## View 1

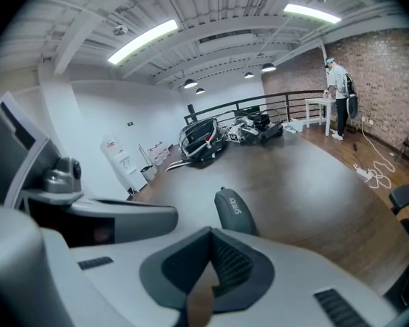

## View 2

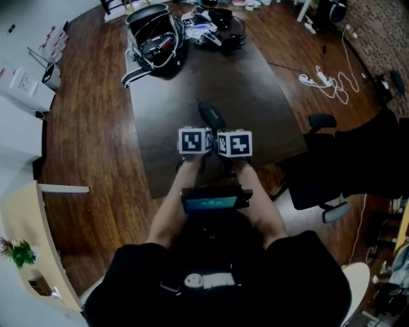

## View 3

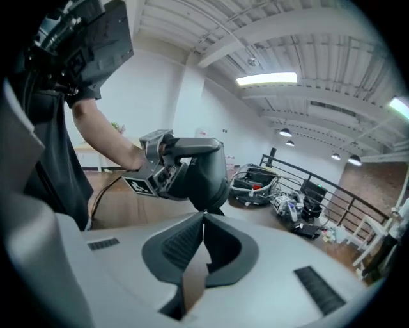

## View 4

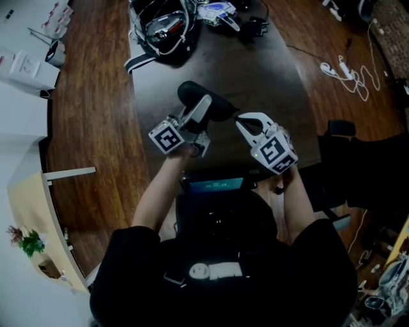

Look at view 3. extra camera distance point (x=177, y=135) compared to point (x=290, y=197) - 1.5 meters.
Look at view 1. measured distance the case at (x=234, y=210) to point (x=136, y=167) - 2.5 meters.
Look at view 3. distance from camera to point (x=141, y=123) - 1.8 meters.
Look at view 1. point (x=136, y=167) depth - 2.2 meters.
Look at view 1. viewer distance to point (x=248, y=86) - 5.1 meters.
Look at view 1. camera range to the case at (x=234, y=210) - 0.2 meters.
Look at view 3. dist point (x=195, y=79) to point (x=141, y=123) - 1.5 meters.
